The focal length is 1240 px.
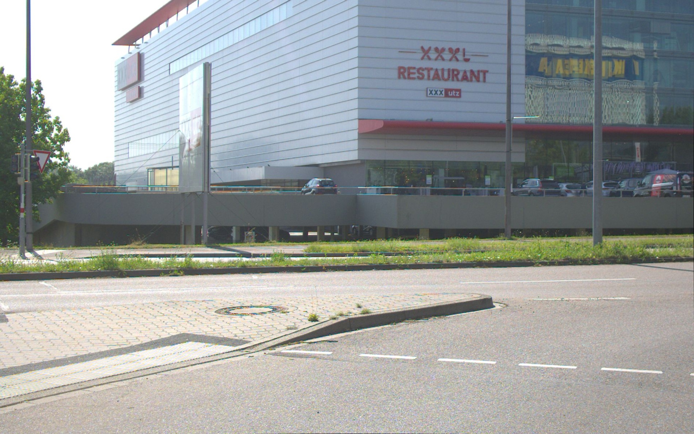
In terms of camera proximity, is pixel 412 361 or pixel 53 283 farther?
pixel 53 283

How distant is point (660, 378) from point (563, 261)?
45.5 ft

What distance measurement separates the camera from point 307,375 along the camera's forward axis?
9.87 m

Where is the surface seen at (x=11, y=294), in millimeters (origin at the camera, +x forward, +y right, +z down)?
(16937, -4564, 1114)

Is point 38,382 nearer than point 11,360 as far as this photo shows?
Yes

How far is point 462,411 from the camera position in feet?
27.8

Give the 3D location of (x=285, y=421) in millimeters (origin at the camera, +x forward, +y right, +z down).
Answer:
(7996, -385, 1339)

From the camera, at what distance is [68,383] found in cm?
934

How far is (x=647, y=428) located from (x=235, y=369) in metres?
3.55

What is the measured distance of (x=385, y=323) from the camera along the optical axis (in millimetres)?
12819

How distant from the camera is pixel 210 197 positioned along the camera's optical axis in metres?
49.9

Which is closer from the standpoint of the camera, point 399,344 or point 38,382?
point 38,382

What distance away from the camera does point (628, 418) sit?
8.30 m

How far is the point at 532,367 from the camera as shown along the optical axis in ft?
34.1

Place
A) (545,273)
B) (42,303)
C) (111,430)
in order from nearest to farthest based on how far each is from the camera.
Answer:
(111,430), (42,303), (545,273)

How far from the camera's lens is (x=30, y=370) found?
389 inches

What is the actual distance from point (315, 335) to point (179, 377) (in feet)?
7.65

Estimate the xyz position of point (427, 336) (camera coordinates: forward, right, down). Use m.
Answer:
(12.04, 0.81, 1.20)

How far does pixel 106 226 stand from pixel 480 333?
47.1m

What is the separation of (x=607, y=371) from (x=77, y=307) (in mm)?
6973

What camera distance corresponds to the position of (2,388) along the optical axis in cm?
903

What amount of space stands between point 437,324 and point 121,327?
3.26m

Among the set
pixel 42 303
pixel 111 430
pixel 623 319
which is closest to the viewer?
pixel 111 430
